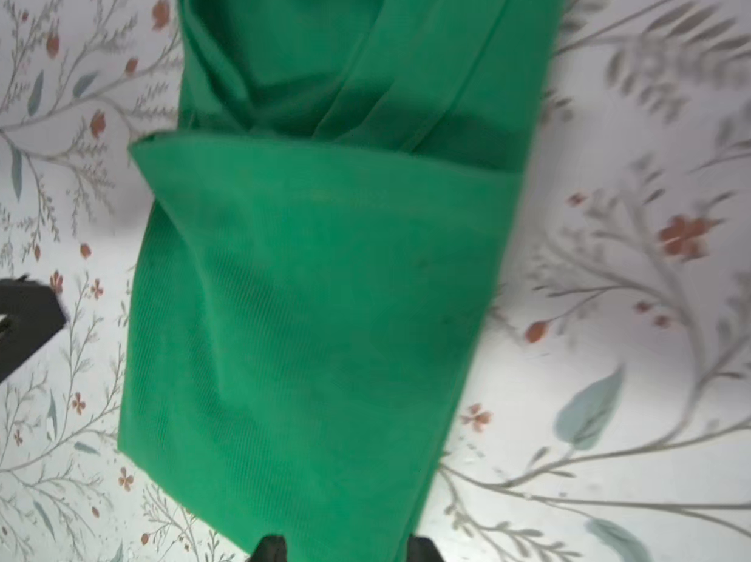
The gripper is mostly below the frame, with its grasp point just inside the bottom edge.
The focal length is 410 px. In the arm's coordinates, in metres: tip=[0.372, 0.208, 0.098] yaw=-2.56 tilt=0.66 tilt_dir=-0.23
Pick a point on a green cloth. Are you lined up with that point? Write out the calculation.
Green cloth: at (336, 173)
Spot straight below the gripper: (433, 464)
Offset right in the picture ≈ -0.024 m
Offset up in the picture ≈ 0.101 m
Picture right, in the arm's axes = (cos(yaw), sin(yaw)) = (cos(-2.56), sin(-2.56)) = (-0.836, -0.549)
Picture up, in the arm's axes = (-sin(yaw), cos(yaw)) = (0.549, -0.836)
Move = offset right × picture right + offset up × picture up = -0.024 × (-0.836, -0.549) + 0.101 × (0.549, -0.836) = (0.076, -0.071) m
New position = tip + move = (0.372, 0.208) + (0.076, -0.071) = (0.448, 0.137) m
Length of the move = √(0.076² + (-0.071)²) = 0.104 m
Lined up (within 0.02 m)? 0.104 ≥ 0.02, so no
